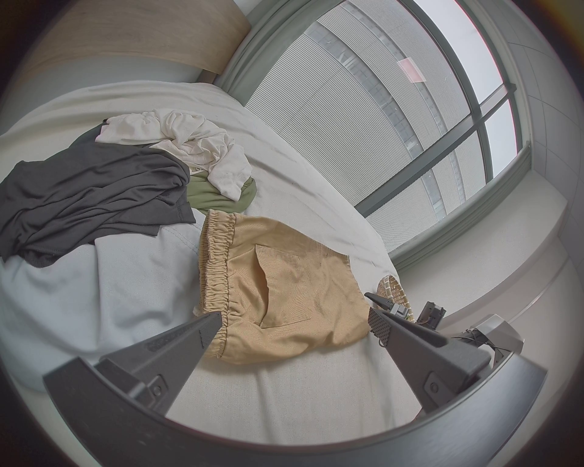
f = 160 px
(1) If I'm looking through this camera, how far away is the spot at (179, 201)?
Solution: About 20.2cm from the camera.
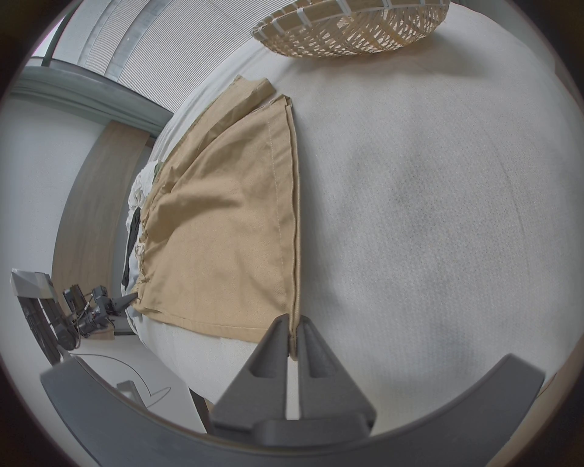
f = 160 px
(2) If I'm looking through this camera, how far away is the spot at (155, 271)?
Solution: About 24.5cm from the camera.
